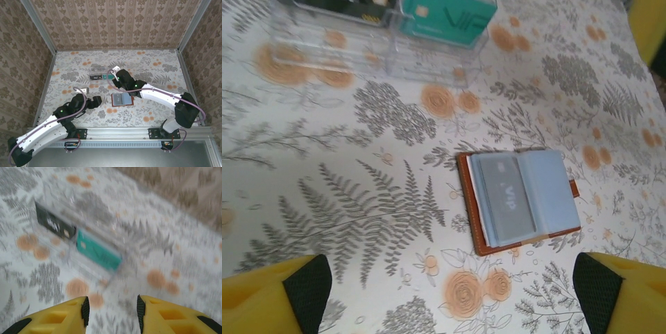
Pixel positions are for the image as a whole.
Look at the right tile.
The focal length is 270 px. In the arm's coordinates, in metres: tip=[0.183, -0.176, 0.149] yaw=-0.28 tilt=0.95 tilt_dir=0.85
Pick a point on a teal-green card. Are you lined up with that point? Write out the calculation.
Teal-green card: pixel (444, 15)
Where the gripper would land, going straight down: (359, 271)
Error right in the image: about 0.043 m
Error up in the image: about 0.231 m
Image right, in the arm's axes = (cos(yaw), sin(yaw)) = (cos(-0.28), sin(-0.28)) = (0.961, -0.276)
Image up, in the arm's axes = (-sin(yaw), cos(yaw)) = (0.276, 0.961)
Move = error right * image right + error up * image up = 0.043 * (0.961, -0.276) + 0.231 * (0.276, 0.961) = (0.105, 0.210) m
Target = tip + move = (0.183, -0.176) + (0.105, 0.210) = (0.288, 0.034) m
Distance to move = sqrt(0.105^2 + 0.210^2) = 0.235 m
Lined up (within 0.02 m)? 0.235 >= 0.02, so no
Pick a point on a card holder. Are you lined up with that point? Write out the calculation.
Card holder: pixel (517, 202)
Where the gripper would land, going straight down: (359, 271)
Error right in the image: about 0.155 m
Error up in the image: about 0.069 m
Image right, in the arm's axes = (cos(yaw), sin(yaw)) = (cos(-0.28), sin(-0.28)) = (0.961, -0.276)
Image up, in the arm's axes = (-sin(yaw), cos(yaw)) = (0.276, 0.961)
Move = error right * image right + error up * image up = 0.155 * (0.961, -0.276) + 0.069 * (0.276, 0.961) = (0.168, 0.024) m
Target = tip + move = (0.183, -0.176) + (0.168, 0.024) = (0.351, -0.152) m
Distance to move = sqrt(0.168^2 + 0.024^2) = 0.170 m
Lined up (within 0.02 m)? 0.170 >= 0.02, so no
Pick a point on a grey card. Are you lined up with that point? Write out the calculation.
Grey card: pixel (501, 198)
Where the gripper would land, going straight down: (359, 271)
Error right in the image: about 0.135 m
Error up in the image: about 0.070 m
Image right, in the arm's axes = (cos(yaw), sin(yaw)) = (cos(-0.28), sin(-0.28)) = (0.961, -0.276)
Image up, in the arm's axes = (-sin(yaw), cos(yaw)) = (0.276, 0.961)
Move = error right * image right + error up * image up = 0.135 * (0.961, -0.276) + 0.070 * (0.276, 0.961) = (0.149, 0.030) m
Target = tip + move = (0.183, -0.176) + (0.149, 0.030) = (0.332, -0.146) m
Distance to move = sqrt(0.149^2 + 0.030^2) = 0.152 m
Lined up (within 0.02 m)? 0.152 >= 0.02, so no
